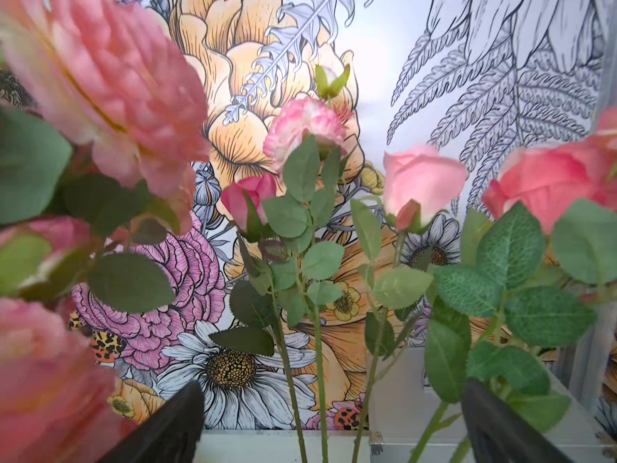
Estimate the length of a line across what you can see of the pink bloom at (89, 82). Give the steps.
Physical size ~ 4.8 cm
Edge pixels: (45, 118), (159, 27)
Apparent size = sqrt((159 - 45)**2 + (118 - 27)**2) = 146 px
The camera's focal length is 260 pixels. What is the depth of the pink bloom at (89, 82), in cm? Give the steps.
Depth = focal length * physical size / apparent size = 260 * 4.8 / 146 = 8.5 cm
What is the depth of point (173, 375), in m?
0.51
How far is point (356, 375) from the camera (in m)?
0.46
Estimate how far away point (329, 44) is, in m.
0.32
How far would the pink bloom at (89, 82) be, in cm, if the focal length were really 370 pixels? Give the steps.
Depth = focal length * physical size / apparent size = 370 * 4.8 / 146 = 12.2 cm
